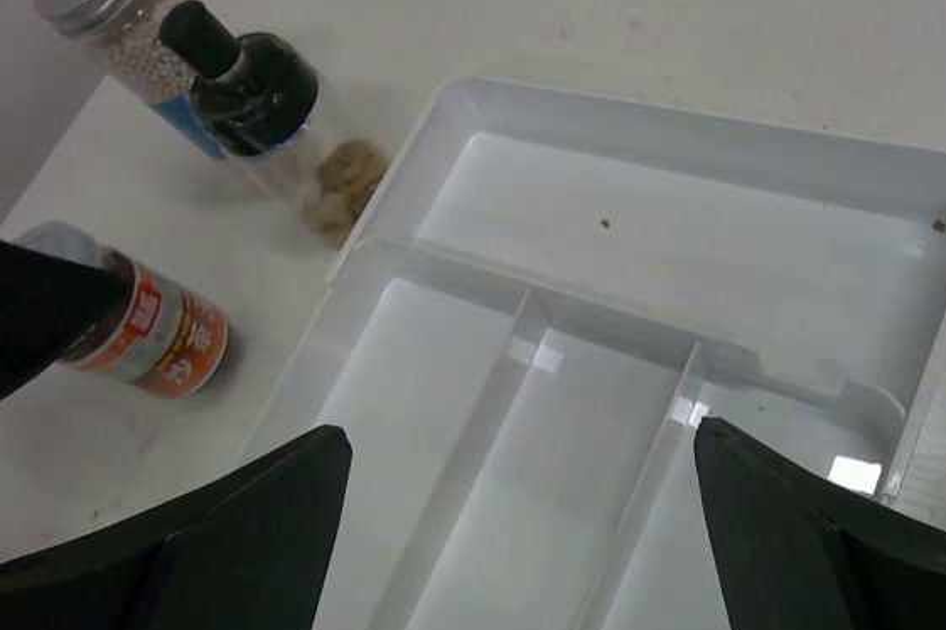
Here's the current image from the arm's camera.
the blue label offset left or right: Left 19 centimetres
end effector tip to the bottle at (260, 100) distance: 24 centimetres
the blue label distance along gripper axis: 25 centimetres
